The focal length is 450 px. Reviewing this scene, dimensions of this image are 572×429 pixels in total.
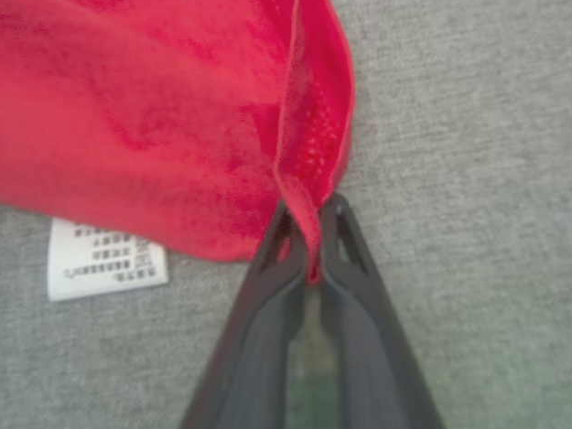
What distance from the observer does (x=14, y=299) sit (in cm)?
10.2

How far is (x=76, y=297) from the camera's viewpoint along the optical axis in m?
0.100

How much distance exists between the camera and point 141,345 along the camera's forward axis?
96 mm

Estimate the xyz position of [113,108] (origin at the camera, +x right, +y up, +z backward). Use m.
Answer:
(-0.040, 0.025, -0.106)

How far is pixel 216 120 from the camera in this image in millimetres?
101

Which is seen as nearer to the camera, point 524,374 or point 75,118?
point 524,374

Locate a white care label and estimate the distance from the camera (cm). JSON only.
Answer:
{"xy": [108, 271], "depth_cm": 10.0}

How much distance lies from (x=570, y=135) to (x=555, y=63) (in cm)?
1.9

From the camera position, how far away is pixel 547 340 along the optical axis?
8.4 centimetres

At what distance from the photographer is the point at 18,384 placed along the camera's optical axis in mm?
98

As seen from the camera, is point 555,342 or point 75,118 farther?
point 75,118

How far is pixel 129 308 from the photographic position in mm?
98

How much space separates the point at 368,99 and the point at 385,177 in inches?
0.78

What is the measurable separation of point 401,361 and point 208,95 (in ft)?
0.230

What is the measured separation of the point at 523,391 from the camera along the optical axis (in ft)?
0.271

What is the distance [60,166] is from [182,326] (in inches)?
1.78

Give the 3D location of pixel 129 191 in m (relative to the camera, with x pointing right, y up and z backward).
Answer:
(-0.034, 0.005, -0.101)
